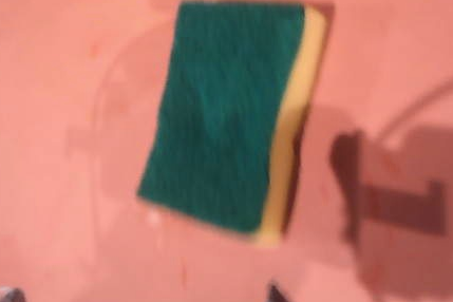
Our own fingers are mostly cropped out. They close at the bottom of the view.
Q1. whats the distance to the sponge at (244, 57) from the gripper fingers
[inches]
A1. 5.5

